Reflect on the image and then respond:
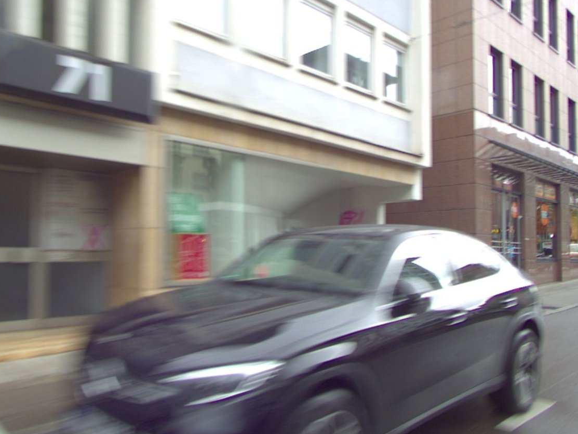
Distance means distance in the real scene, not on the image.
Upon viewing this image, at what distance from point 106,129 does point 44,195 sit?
1326 millimetres

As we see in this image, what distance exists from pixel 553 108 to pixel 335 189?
11120 mm

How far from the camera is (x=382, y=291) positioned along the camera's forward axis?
5054mm

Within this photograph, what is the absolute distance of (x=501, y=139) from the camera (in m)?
15.5

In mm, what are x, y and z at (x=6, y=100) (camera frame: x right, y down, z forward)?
(-3133, -1251, 5402)

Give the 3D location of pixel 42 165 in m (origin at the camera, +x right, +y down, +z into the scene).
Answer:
(-3.31, -0.68, 6.59)

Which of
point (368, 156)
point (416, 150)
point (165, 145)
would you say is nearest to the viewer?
point (165, 145)

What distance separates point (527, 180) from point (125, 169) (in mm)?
14112

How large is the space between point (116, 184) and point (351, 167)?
188 inches

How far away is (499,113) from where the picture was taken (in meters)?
15.8

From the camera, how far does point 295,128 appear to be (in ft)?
28.8

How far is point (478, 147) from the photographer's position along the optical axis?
14773 millimetres

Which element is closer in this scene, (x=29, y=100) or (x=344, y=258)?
(x=344, y=258)

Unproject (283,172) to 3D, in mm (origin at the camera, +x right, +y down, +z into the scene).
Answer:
(-127, -815, 9880)

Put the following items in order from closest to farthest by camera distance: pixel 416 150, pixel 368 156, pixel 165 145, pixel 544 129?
1. pixel 165 145
2. pixel 368 156
3. pixel 416 150
4. pixel 544 129

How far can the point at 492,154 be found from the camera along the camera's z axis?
15.4m

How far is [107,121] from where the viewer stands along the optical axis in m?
6.27

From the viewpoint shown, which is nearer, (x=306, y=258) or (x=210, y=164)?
(x=306, y=258)

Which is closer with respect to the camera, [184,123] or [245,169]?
[184,123]

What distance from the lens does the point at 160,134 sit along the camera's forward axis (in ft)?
22.7

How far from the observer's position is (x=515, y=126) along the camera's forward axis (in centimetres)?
1669

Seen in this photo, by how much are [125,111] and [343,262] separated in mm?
3286

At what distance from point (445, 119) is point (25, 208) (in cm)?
1304
